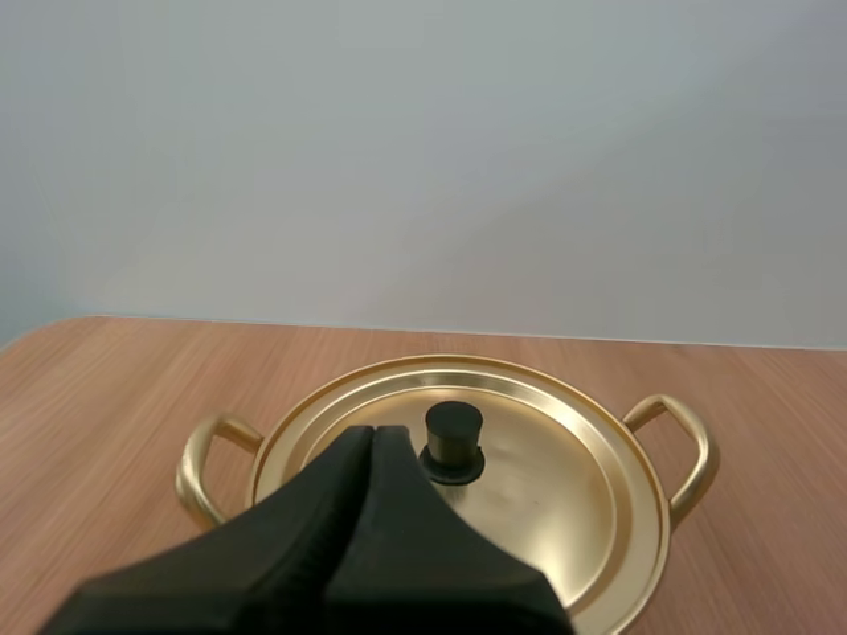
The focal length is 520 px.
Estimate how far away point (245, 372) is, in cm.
38.7
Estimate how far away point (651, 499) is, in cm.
20.1
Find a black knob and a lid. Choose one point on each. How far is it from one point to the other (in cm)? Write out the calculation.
Black knob: pixel (451, 457), depth ≈ 20.4 cm
Lid: pixel (565, 495), depth ≈ 20.9 cm
Difference in the image plane ≈ 5.0 cm
Depth difference = 20.9 - 20.4 = 0.5 cm
Total distance = √(difference in the image plane² + depth difference²) = √(5.0² + 0.5²) = 5.0 cm
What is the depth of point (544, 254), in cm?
41.2
